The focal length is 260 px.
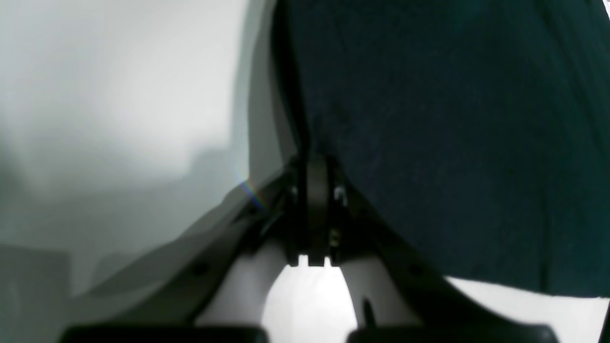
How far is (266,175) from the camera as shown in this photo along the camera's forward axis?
12.2 centimetres

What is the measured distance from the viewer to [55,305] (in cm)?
9.2

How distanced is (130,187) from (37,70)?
0.051 meters

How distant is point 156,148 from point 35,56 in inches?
1.97

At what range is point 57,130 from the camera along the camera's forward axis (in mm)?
92

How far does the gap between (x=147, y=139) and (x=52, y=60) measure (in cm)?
4.1

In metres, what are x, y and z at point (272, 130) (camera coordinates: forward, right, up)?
(0.123, -0.018, 0.021)

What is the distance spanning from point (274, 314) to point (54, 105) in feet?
0.397

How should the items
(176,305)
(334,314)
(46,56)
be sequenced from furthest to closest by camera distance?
1. (334,314)
2. (46,56)
3. (176,305)

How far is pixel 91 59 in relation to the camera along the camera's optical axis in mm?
96

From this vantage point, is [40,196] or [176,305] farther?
[40,196]

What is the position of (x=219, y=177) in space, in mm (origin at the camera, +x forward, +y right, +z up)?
(113, -39, -1)

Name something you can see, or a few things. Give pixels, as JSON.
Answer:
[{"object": "T-shirt", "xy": [452, 143]}]

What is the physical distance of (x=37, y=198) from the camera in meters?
0.091

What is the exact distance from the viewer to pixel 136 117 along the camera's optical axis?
0.101 metres

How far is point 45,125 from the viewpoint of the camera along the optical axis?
9.1 cm

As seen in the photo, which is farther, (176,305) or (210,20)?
(210,20)

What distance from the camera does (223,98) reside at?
11.4 cm
